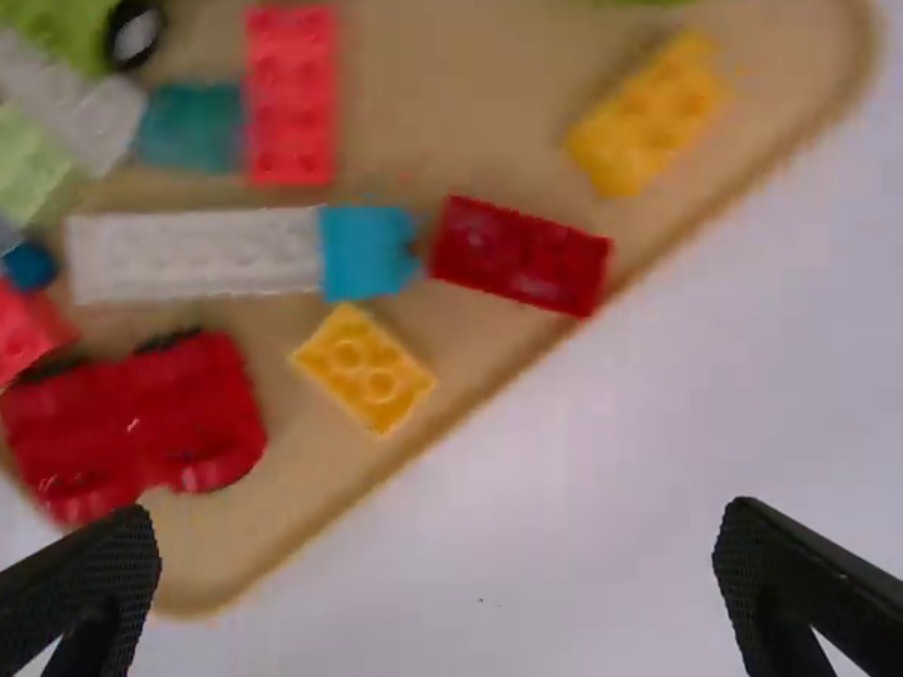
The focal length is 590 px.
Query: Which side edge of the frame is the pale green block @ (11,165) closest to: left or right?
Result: Left.
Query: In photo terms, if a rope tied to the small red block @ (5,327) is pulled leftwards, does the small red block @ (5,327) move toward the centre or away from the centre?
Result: Away from the centre.
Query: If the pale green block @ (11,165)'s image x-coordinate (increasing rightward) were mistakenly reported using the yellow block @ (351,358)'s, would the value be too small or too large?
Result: Too large.
